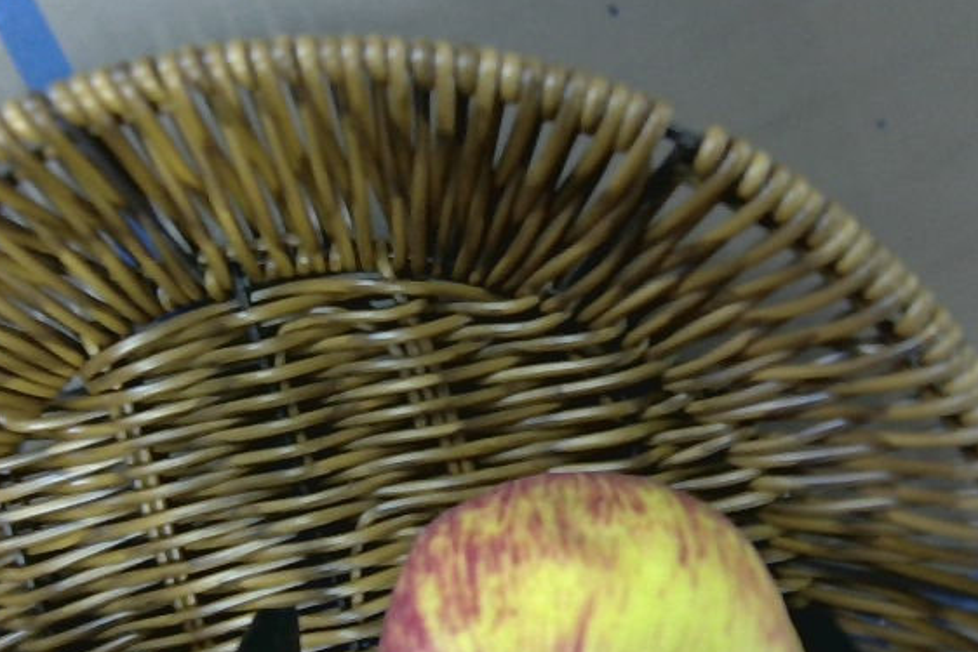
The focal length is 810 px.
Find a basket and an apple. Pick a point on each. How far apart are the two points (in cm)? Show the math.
Basket: pixel (249, 303), depth ≈ 15.5 cm
Apple: pixel (589, 630), depth ≈ 10.1 cm
Difference in the image plane ≈ 7.2 cm
Depth difference = 15.5 − 10.1 = 5.4 cm
Total distance = √(difference in the image plane² + depth difference²) = √(7.2² + 5.4²) = 9.0 cm
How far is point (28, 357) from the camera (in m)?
0.150
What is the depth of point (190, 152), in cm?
12.6
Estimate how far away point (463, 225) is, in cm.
14.2
